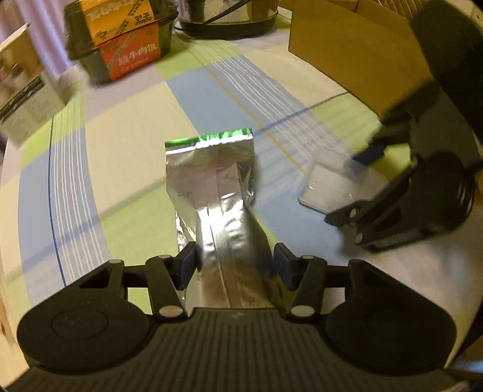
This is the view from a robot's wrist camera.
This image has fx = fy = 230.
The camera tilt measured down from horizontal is 64°.
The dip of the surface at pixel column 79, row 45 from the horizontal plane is 71°.
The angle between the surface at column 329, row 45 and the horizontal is 87°.
